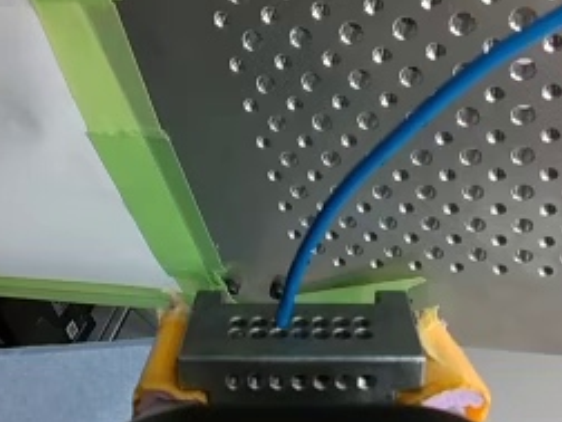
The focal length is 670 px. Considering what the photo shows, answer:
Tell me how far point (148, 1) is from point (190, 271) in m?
0.174

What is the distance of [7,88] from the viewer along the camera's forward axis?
1.090ft

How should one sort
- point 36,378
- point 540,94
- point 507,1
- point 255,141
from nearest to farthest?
point 507,1, point 540,94, point 255,141, point 36,378

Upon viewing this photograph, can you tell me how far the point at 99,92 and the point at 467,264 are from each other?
0.194m

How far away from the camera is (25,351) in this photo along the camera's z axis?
45.1cm

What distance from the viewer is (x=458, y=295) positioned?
0.347 m

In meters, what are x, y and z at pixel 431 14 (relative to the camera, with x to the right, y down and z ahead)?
(0.053, -0.070, 0.242)

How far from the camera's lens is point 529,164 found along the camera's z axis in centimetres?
27.5

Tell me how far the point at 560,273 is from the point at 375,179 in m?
0.099

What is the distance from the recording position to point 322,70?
270mm

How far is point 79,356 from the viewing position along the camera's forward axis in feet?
1.455

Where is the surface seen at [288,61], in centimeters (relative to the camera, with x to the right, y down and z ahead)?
(0.3, -6.0, 27.4)

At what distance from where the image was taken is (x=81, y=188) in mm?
371

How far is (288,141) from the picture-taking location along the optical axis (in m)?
0.302

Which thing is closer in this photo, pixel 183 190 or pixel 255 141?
pixel 255 141

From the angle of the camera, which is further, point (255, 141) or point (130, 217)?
point (130, 217)

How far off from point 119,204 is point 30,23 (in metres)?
0.108

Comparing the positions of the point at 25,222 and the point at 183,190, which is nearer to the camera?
the point at 183,190

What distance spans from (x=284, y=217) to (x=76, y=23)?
0.131m

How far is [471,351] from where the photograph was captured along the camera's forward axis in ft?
1.242

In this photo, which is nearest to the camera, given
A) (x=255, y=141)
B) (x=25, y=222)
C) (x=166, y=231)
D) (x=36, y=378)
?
(x=255, y=141)

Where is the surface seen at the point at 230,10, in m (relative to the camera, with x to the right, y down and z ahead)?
(-0.019, -0.077, 0.263)

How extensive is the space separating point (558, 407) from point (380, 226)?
0.177 m
